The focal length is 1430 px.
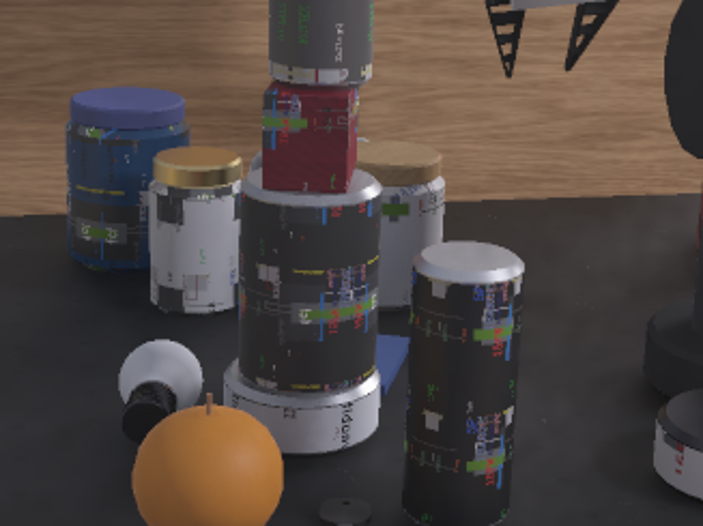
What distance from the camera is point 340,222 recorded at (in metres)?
0.725

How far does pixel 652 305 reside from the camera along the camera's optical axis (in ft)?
3.295

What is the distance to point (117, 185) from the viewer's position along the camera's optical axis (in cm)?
101.4

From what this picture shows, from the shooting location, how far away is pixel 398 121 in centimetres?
151.4

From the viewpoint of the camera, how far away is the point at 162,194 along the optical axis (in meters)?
0.935

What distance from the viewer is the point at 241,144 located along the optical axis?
1486 millimetres

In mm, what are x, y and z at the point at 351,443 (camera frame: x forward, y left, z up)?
(773, 0, -96)

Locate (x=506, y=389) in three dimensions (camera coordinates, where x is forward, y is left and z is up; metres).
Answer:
(0.674, -0.073, -0.060)

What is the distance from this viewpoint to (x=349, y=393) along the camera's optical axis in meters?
0.766

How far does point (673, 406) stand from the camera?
75.4cm

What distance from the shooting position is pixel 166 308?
95.8 cm
